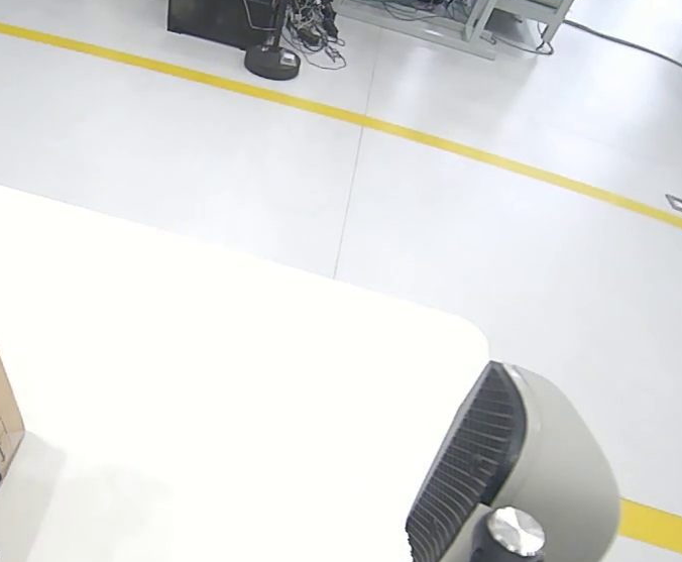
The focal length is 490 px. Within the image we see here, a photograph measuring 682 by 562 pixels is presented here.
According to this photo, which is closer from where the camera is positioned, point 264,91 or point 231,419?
point 231,419

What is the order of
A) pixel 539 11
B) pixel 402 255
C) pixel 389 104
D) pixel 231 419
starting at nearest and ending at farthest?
pixel 231 419, pixel 402 255, pixel 389 104, pixel 539 11

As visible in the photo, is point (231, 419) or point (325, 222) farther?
point (325, 222)

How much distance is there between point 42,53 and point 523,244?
201.9cm

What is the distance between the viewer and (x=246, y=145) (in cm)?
180.2

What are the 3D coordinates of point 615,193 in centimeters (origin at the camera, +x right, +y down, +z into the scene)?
(108.4, -33.6, 229.7)

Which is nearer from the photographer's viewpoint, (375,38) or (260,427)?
(260,427)

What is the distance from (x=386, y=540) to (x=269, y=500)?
85 millimetres

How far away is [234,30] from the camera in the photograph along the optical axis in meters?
2.352

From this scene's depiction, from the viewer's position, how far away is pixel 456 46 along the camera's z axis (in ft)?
9.792

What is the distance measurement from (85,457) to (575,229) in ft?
6.591

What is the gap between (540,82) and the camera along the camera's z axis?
2.926 metres

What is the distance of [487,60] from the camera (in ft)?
9.714

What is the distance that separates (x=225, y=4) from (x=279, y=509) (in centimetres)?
248.6

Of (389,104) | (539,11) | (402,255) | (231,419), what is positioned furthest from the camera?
(539,11)

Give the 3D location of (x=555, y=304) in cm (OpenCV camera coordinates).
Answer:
(64.0, 8.7, 169.3)

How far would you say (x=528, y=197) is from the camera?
207.9cm

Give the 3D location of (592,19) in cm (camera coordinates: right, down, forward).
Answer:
(172.9, -180.6, 398.6)

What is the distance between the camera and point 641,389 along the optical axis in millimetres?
1553

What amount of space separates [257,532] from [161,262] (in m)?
0.257

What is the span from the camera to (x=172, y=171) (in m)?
1.592

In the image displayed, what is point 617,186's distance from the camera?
2.347m

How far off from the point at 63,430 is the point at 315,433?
0.191 metres
